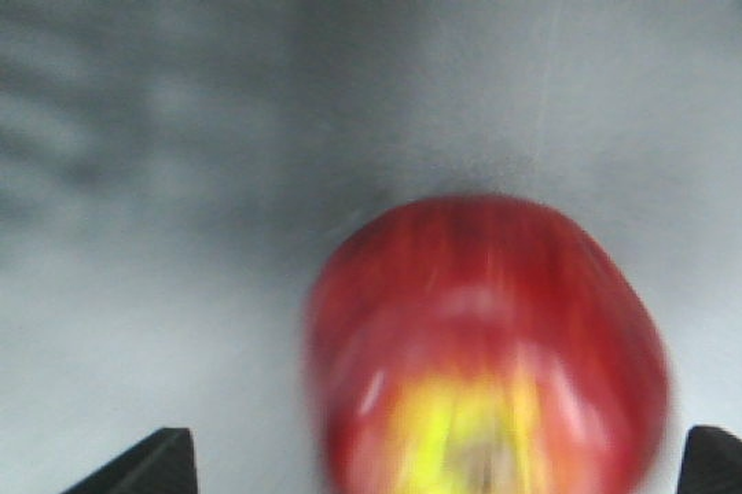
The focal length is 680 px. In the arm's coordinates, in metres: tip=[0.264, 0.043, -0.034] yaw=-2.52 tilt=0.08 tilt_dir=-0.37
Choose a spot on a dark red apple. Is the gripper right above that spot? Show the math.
Dark red apple: at (489, 380)
Going straight down, the gripper lands at: (441, 475)
Gap right in the image ≈ 0.008 m
Gap up in the image ≈ 0.018 m
Image right, in the arm's axes = (cos(yaw), sin(yaw)) = (cos(-2.52), sin(-2.52)) = (-0.813, -0.582)
Image up, in the arm's axes = (-sin(yaw), cos(yaw)) = (0.582, -0.813)
Move = gap right × image right + gap up × image up = 0.008 × (-0.813, -0.582) + 0.018 × (0.582, -0.813) = (0.004, -0.019) m
Target = tip + move = (0.264, 0.043) + (0.004, -0.019) = (0.268, 0.024) m
Length of the move = √(0.004² + (-0.019)²) = 0.019 m
Lined up (within 0.02 m)? 0.019 < 0.02, so yes
